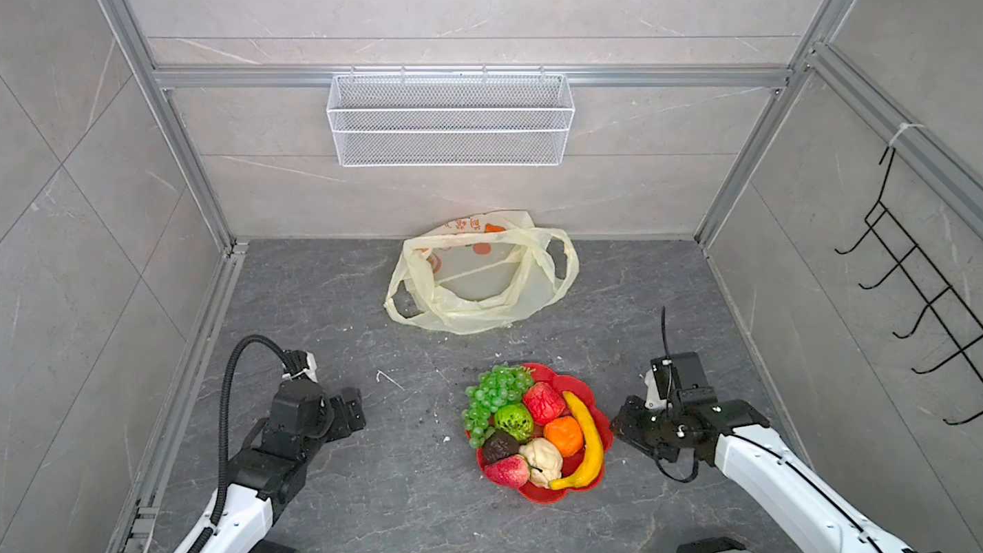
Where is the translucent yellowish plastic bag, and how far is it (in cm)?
(484, 271), 116.1 cm
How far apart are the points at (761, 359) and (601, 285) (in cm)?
36.7
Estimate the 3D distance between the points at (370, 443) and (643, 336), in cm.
59.9
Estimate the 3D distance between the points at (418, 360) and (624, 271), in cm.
53.0
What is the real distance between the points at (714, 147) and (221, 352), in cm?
112.6
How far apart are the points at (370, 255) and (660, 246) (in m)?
0.704
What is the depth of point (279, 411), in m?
0.630
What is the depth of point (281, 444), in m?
0.631
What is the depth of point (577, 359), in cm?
102.1
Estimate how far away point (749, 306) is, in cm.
110.7
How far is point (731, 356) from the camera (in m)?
1.028
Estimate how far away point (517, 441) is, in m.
0.865
